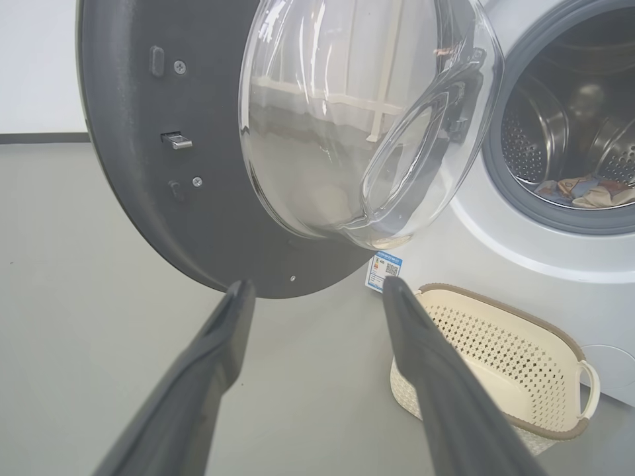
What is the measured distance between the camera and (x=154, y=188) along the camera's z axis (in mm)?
203

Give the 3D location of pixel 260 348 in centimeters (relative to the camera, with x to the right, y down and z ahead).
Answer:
(-11.1, 21.7, 63.7)

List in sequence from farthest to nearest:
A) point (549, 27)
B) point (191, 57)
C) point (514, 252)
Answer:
point (514, 252)
point (549, 27)
point (191, 57)

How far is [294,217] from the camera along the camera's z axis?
29.8 cm

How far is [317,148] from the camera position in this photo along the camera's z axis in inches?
10.00

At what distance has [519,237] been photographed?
21.11 inches

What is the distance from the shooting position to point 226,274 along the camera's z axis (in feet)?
0.941

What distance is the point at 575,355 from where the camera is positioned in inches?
19.63

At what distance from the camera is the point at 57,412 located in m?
0.504

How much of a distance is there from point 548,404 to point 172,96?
688 mm

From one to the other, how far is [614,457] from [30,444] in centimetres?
89.6

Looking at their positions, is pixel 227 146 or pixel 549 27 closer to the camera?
pixel 227 146

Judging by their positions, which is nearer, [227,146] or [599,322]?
[227,146]

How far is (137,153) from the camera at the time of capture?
18.6cm

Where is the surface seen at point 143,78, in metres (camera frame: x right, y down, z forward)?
(-0.093, -0.086, 0.171)

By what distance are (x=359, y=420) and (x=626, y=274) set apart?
1.571 feet

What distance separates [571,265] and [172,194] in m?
0.599

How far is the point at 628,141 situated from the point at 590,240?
0.293m

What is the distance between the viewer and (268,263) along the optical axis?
0.323m

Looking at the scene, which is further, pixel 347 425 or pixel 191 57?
pixel 347 425

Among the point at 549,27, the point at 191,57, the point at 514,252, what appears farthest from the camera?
the point at 514,252

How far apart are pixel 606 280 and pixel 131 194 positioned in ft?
2.099

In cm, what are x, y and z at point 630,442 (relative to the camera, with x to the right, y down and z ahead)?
(52.4, 34.5, 49.7)
